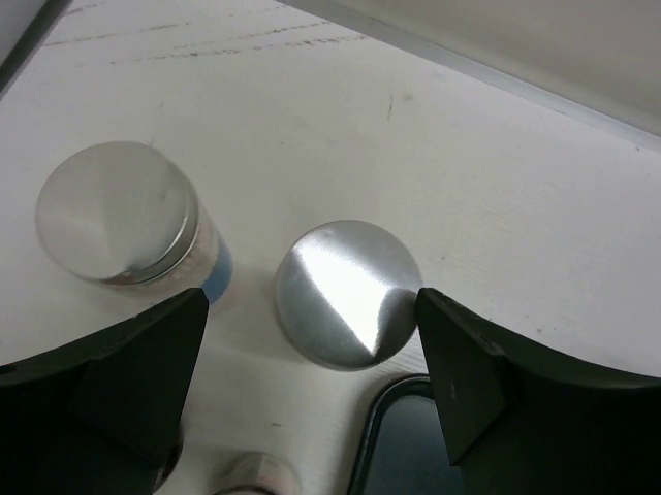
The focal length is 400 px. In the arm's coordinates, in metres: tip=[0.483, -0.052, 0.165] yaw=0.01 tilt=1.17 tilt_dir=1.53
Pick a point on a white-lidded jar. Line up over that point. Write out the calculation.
White-lidded jar: at (125, 224)
Spot straight below the gripper: (310, 298)
Error right in the picture ≈ -0.070 m
Error up in the picture ≈ 0.028 m
Picture right, in the arm's axes = (cos(yaw), sin(yaw)) = (cos(0.01), sin(0.01)) = (1.000, 0.010)
Picture up, in the arm's axes = (-sin(yaw), cos(yaw)) = (-0.010, 1.000)
Move = error right × picture right + error up × picture up = -0.070 × (1.000, 0.010) + 0.028 × (-0.010, 1.000) = (-0.070, 0.027) m
Goal = tip + move = (0.483, -0.052) + (-0.070, 0.027) = (0.413, -0.025) m
Distance to move = √((-0.070)² + 0.027²) = 0.075 m
Lined up to begin with (within 0.02 m)? 0.075 ≥ 0.02, so no
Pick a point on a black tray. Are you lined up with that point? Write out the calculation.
Black tray: at (403, 456)
Spot straight below the gripper: (310, 298)
Error right in the picture ≈ 0.079 m
Error up in the picture ≈ -0.084 m
Picture right, in the arm's axes = (cos(yaw), sin(yaw)) = (cos(0.01), sin(0.01)) = (1.000, 0.010)
Picture up, in the arm's axes = (-sin(yaw), cos(yaw)) = (-0.010, 1.000)
Move = error right × picture right + error up × picture up = 0.079 × (1.000, 0.010) + (-0.084) × (-0.010, 1.000) = (0.080, -0.083) m
Goal = tip + move = (0.483, -0.052) + (0.080, -0.083) = (0.563, -0.135) m
Distance to move = √(0.080² + (-0.083)²) = 0.115 m
Lined up (within 0.02 m)? 0.115 ≥ 0.02, so no
